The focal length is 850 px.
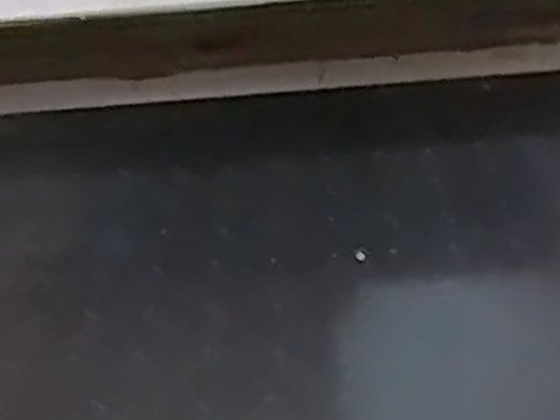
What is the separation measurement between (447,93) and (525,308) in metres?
0.308

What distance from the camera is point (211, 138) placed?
864mm

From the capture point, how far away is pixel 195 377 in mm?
614

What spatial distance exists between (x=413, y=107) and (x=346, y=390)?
0.359 metres

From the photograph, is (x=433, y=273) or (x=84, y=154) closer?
(x=433, y=273)

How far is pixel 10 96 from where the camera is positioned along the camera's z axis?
1184mm

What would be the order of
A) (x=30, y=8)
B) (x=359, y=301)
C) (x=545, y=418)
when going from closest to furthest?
(x=545, y=418) → (x=359, y=301) → (x=30, y=8)

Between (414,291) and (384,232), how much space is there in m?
0.081

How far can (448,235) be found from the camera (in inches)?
28.26

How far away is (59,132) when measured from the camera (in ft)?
2.925

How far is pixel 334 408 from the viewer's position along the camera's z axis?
1.907 feet

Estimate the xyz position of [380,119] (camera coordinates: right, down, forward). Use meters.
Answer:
(0.100, -0.091, 0.844)

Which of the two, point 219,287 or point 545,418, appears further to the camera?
point 219,287

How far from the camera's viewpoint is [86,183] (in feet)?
2.736

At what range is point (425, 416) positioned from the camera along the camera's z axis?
57.8cm

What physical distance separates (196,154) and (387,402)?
36.0 centimetres

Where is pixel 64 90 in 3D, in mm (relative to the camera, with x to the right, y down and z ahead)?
(-301, -167, 1179)

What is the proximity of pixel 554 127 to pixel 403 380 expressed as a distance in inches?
13.27

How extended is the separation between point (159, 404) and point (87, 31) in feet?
2.542

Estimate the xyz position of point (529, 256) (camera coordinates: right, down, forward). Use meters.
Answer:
(0.200, 0.036, 0.689)

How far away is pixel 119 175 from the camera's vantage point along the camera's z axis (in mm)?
837

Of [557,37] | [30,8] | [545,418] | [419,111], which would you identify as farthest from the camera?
[557,37]

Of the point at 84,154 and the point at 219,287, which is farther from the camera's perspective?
the point at 84,154
